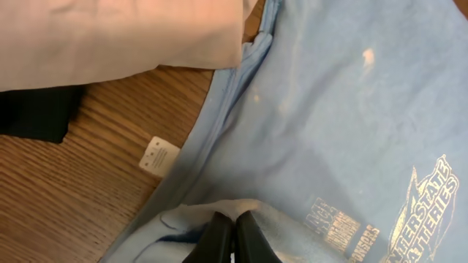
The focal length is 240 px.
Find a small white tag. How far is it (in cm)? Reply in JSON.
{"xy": [161, 153], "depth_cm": 18.1}
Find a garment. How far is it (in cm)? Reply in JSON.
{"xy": [329, 136], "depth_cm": 20.1}
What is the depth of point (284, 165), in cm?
19.7
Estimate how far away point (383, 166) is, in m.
0.211
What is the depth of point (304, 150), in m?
0.198
